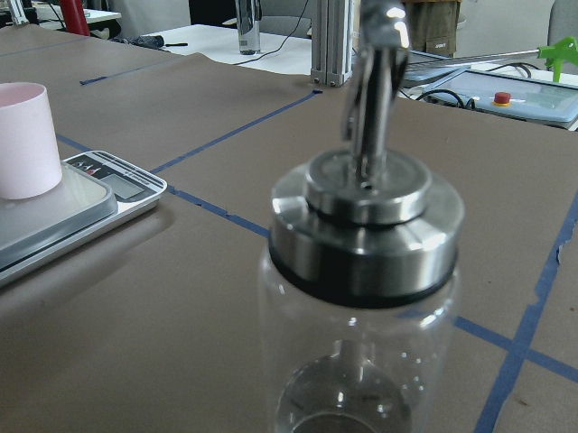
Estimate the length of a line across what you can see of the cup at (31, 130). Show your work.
Real span ≈ 10.1 cm
Opposite edges: (31, 83), (31, 197)
Span in the image = 197 - 83 = 114 px
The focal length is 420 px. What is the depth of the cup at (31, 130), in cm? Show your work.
Depth = focal length * real span / span in the image = 420 * 10.1 / 114 = 37.2 cm
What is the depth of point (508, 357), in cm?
26.2
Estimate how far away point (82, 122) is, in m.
0.621
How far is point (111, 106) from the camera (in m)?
0.675
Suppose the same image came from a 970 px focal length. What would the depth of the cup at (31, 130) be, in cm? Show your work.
Depth = focal length * real span / span in the image = 970 * 10.1 / 114 = 85.9 cm
